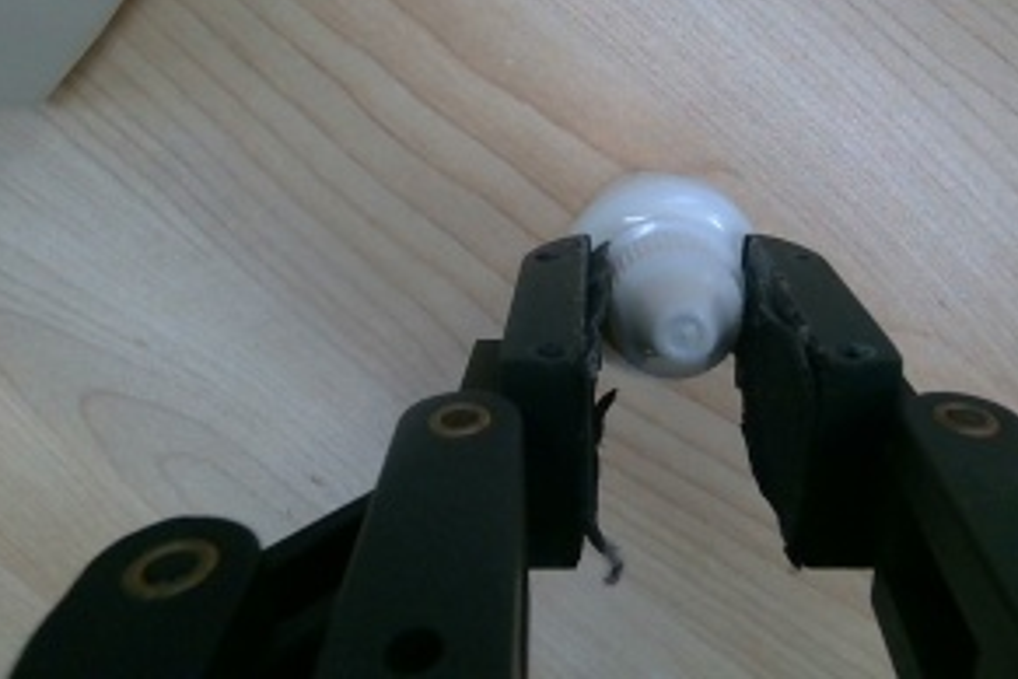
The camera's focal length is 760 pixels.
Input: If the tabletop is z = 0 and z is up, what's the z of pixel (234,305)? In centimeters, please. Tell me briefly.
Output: Its height is 0.0 centimeters.
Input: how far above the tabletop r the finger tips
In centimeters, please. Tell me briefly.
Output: The tips are 4.8 centimeters up.
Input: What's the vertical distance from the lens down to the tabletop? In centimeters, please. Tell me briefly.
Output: It's 15.8 centimeters up.
